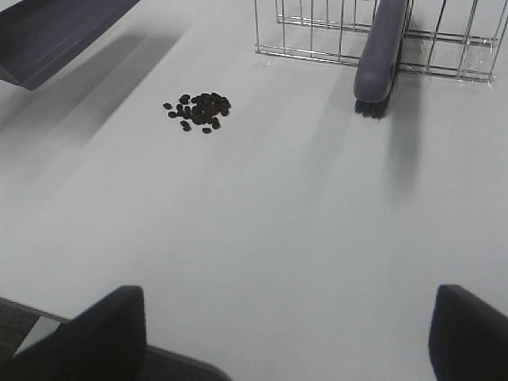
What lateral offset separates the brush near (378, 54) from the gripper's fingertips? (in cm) Right: 7.6 cm
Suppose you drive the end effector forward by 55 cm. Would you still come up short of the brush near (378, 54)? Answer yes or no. No
